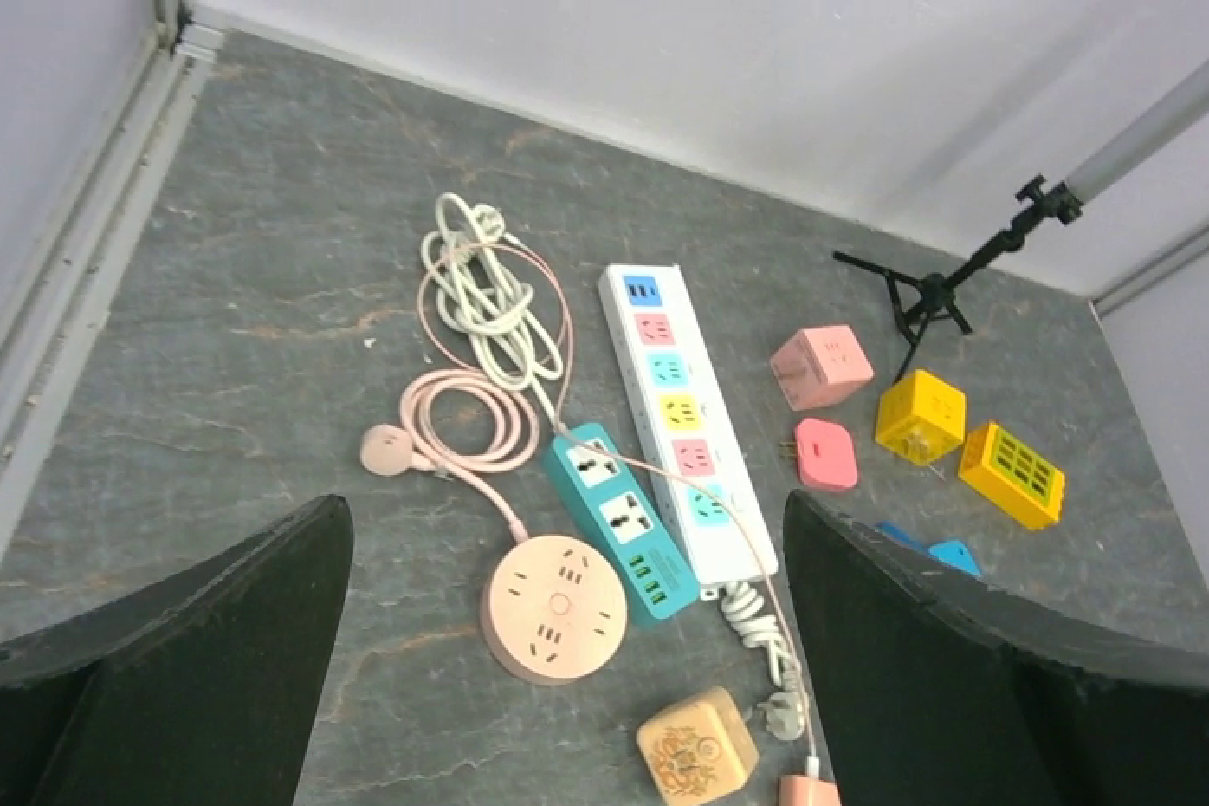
- What does the white socket strip measure lengthwise? (Unit: cm)
- Approx. 29.6 cm.
- Which one is farther, camera-wise: the tan cube plug located at (698, 746) or the pink adapter located at (820, 363)?
- The pink adapter.
- The yellow cube located at (922, 406) width? (Unit: cm)
- Approx. 7.9 cm.
